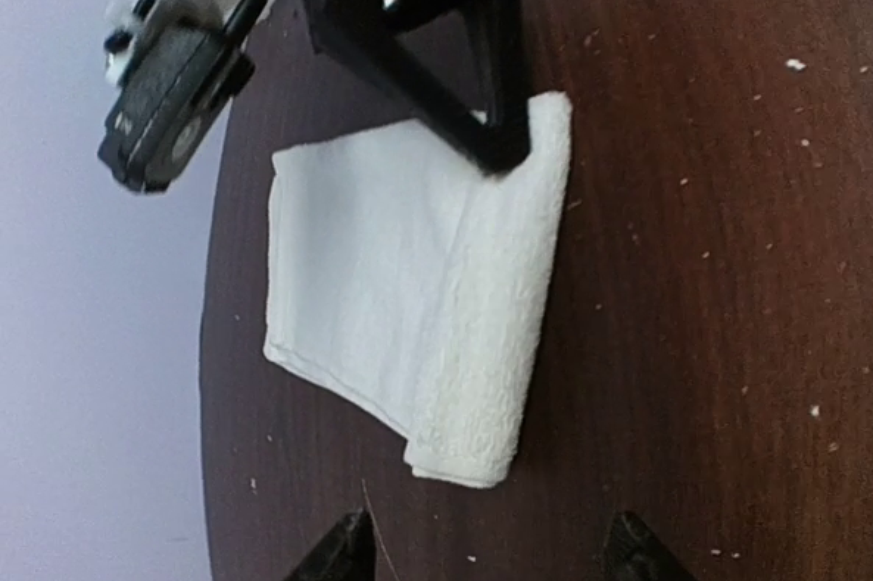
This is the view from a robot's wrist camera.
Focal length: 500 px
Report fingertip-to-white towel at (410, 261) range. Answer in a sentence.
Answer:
Distance is 12 cm.
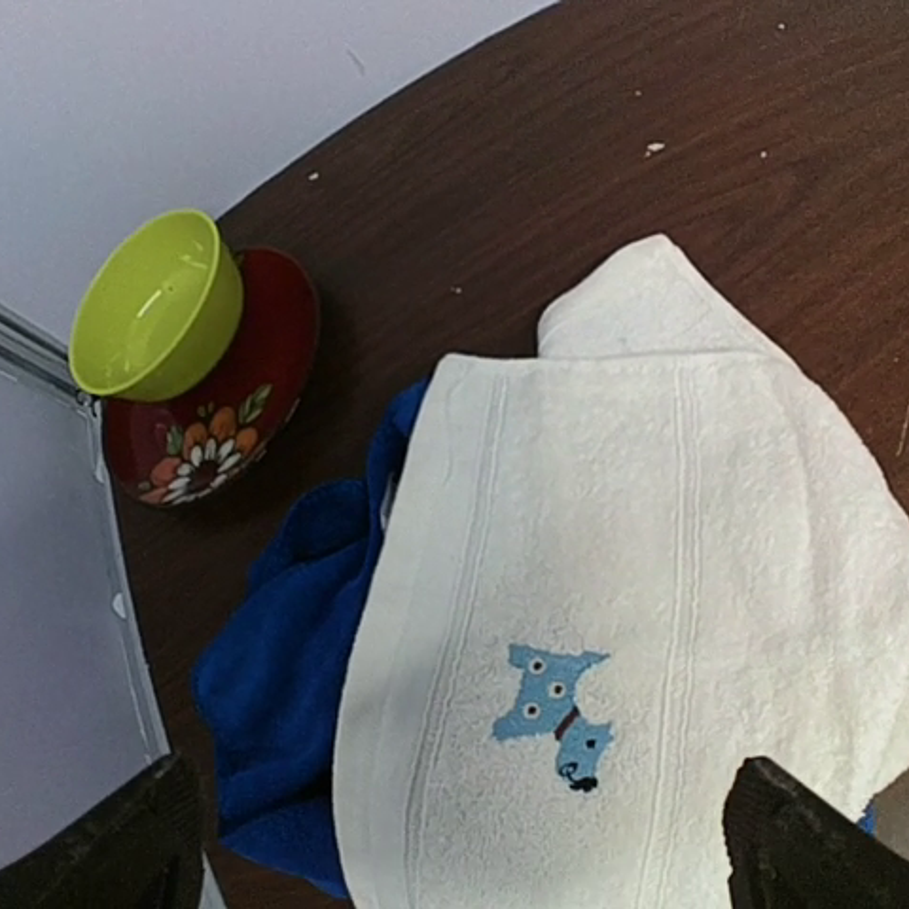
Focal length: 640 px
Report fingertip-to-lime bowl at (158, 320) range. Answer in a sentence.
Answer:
Distance is 34 cm.
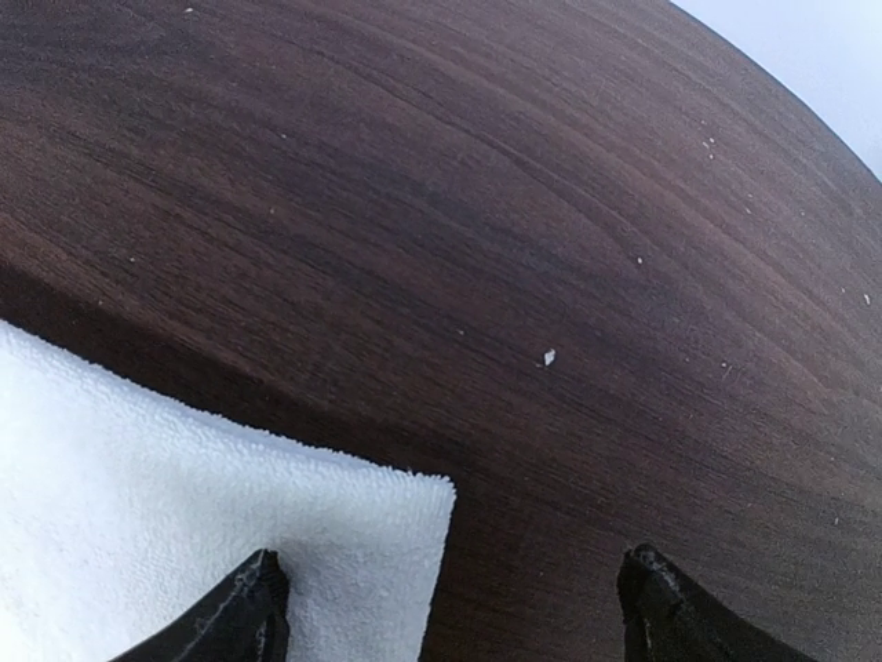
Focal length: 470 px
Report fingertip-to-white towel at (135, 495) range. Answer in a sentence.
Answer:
Distance is 8 cm.
